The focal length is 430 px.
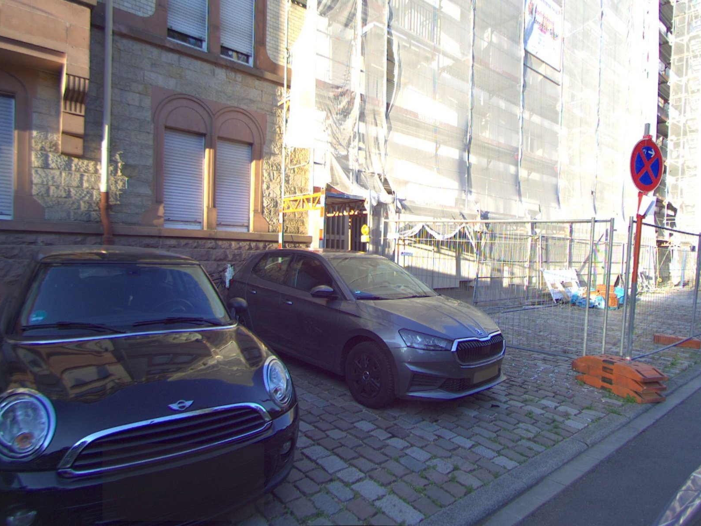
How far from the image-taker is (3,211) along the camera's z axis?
6741mm

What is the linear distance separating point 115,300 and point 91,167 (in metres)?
3.89

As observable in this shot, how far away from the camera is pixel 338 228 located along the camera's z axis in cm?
1142

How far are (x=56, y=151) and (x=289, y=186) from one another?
4.30 meters

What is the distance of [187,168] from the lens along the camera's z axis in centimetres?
849

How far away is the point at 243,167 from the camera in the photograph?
9228mm

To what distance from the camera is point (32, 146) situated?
22.2 ft

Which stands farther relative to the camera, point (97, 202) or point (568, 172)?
point (568, 172)

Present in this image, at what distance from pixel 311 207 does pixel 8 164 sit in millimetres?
4786

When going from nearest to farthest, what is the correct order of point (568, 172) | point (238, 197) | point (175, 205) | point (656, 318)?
point (175, 205) < point (238, 197) < point (656, 318) < point (568, 172)

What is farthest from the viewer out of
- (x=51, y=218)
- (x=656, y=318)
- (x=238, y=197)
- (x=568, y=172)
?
(x=568, y=172)

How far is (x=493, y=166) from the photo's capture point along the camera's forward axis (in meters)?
14.4

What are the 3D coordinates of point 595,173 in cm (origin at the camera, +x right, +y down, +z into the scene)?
(929, -325, 1629)

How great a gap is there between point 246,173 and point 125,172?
2.40m

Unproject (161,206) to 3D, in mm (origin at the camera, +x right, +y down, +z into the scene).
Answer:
(-3479, -992, 8033)

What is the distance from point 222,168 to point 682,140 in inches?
1178

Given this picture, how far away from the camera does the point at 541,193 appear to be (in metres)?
16.5

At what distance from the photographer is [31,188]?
6.81 metres

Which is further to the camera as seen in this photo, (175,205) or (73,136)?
(175,205)

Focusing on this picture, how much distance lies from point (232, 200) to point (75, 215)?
286 centimetres

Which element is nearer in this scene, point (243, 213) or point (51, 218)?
point (51, 218)

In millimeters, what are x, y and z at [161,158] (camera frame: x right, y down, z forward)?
(-3486, -1849, 8047)

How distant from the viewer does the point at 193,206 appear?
8590 mm
